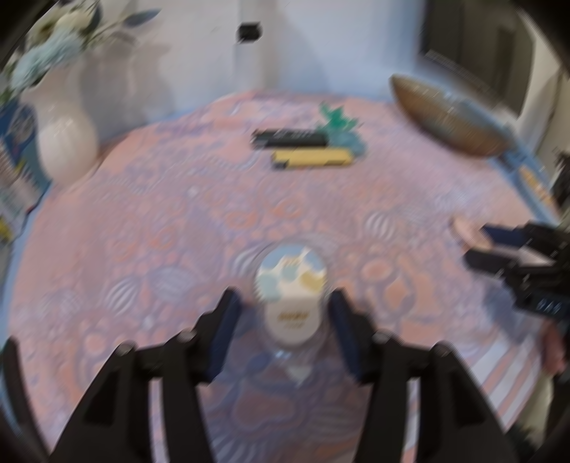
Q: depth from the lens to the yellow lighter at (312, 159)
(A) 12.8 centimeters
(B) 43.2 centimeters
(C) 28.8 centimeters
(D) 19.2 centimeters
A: D
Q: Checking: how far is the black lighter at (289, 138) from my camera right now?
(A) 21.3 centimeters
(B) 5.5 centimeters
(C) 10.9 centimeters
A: A
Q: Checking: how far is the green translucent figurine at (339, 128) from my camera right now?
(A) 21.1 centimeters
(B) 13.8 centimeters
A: A
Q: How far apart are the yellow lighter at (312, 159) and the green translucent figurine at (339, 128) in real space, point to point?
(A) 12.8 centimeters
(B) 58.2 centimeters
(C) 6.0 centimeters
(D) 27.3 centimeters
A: C
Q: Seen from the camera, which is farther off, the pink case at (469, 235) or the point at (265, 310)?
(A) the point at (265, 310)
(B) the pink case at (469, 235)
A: B
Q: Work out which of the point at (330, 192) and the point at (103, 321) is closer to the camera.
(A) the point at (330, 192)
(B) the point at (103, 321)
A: B
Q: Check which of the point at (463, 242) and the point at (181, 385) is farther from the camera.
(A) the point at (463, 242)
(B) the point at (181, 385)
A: A
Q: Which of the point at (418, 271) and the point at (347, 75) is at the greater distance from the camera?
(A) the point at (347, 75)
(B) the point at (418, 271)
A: A
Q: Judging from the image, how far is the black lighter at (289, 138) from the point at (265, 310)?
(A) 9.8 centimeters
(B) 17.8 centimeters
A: B
